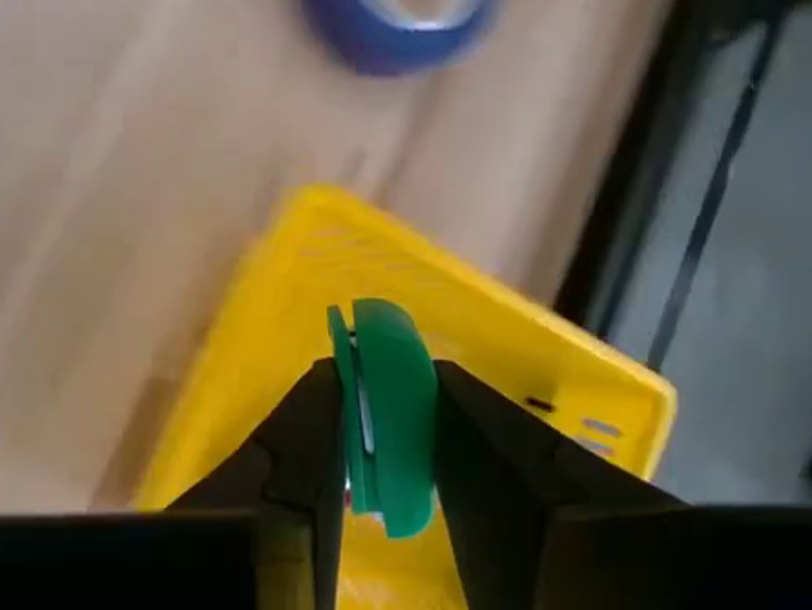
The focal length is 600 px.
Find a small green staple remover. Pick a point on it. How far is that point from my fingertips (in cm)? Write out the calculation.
Where the fingertips would meet: pixel (394, 383), depth ~ 10.9 cm
Small green staple remover: pixel (384, 408), depth ~ 9.3 cm
Ahead = object depth - fingertip depth = 9.3 - 10.9 = -1.6 cm
Right of the fingertips ~ -0.3 cm
Down from the fingertips ~ 0.1 cm
Straight-line distance = sqrt(ahead**2 + right**2 + down**2) = sqrt((-1.6)**2 + (-0.3)**2 + 0.1**2) = 1.6 cm
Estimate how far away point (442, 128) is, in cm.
21.2
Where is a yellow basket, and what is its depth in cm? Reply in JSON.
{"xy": [292, 316], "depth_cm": 18.6}
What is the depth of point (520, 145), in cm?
23.0
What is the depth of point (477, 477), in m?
0.077
